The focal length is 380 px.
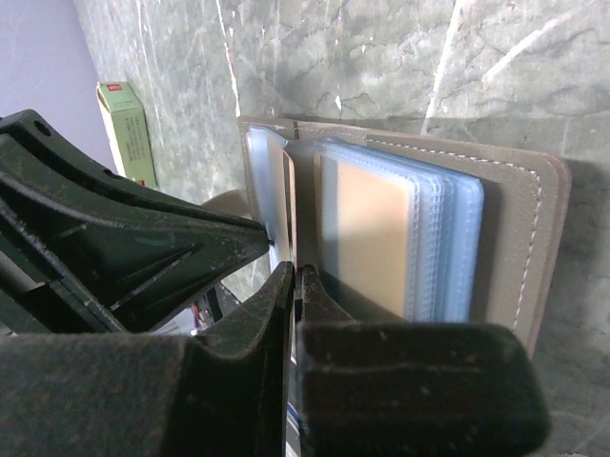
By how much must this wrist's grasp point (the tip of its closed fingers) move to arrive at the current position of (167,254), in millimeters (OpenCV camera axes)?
(-62, -4, 20)

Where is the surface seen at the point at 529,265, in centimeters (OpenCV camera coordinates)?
(4.7, 0.8, 8.0)

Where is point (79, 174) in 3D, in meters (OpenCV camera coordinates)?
(-0.098, -0.021, 0.156)

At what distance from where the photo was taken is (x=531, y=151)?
77 mm

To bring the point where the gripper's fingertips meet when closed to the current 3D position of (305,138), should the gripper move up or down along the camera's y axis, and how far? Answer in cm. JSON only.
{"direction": "up", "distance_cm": 5.0}

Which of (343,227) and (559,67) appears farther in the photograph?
(343,227)

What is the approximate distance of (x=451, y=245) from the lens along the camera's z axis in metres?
0.09

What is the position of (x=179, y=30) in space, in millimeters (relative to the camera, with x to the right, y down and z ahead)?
(-81, -119, 227)

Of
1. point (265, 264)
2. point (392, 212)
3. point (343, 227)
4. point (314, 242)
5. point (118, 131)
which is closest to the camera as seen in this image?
point (392, 212)

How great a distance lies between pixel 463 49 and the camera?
0.09 meters

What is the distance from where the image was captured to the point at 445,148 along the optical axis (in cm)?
9.3

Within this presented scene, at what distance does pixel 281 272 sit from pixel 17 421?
0.339 feet

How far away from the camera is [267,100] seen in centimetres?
16.7

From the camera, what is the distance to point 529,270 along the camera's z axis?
0.08 m

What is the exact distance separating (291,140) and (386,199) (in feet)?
0.20

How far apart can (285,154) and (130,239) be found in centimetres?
7.8

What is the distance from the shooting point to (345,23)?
0.11m

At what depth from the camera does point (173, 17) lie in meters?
0.23

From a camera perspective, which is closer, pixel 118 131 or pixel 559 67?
pixel 559 67

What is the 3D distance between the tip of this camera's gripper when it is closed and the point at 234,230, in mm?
49

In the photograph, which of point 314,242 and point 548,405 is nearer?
point 548,405

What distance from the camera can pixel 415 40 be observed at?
9.5cm

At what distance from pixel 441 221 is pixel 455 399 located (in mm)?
59

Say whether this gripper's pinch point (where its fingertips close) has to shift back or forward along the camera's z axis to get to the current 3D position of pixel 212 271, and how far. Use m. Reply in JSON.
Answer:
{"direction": "forward", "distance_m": 0.035}

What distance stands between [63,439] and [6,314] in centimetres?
14.2

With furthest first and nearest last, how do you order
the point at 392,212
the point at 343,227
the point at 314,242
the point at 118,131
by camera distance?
the point at 118,131 > the point at 314,242 > the point at 343,227 > the point at 392,212

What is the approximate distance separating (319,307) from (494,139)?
0.192ft
